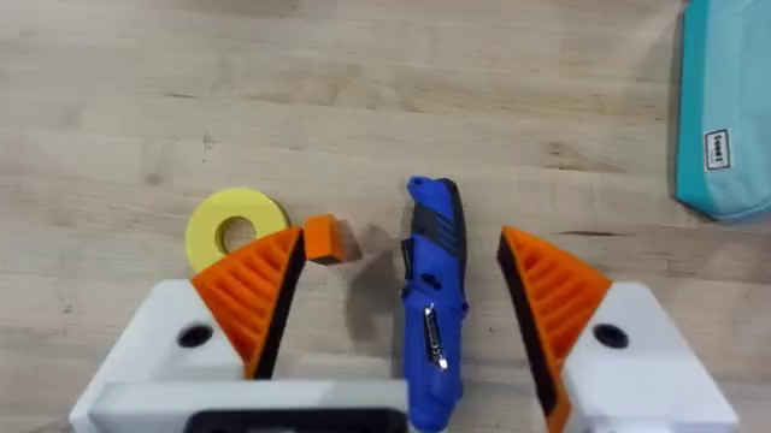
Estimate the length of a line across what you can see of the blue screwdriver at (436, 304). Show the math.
Actual size ≈ 5.3 cm
Edges: (402, 304), (468, 304)
Size in pixels = 468 − 402 = 66 px
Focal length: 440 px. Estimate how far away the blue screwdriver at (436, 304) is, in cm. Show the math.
Depth = focal length × actual size ÷ size in pixels = 440 × 5.3 ÷ 66 = 35.3 cm
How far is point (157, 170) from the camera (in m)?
0.415
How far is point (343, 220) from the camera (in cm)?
40.4
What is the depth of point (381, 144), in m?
0.417
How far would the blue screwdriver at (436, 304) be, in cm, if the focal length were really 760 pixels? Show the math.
Depth = focal length × actual size ÷ size in pixels = 760 × 5.3 ÷ 66 = 61.0 cm
